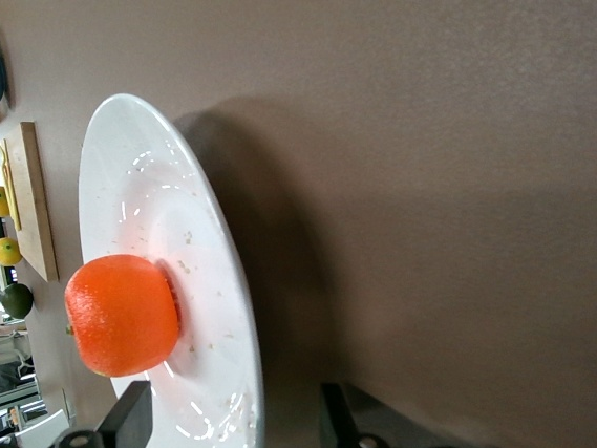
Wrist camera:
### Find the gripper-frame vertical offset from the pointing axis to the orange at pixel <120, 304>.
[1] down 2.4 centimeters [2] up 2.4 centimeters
2

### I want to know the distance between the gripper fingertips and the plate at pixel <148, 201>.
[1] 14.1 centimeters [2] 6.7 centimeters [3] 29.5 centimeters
1

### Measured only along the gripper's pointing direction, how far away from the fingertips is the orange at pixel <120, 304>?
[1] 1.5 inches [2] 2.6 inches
2

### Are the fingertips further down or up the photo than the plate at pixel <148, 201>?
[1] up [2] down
2

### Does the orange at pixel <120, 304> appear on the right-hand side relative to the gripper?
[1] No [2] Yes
1

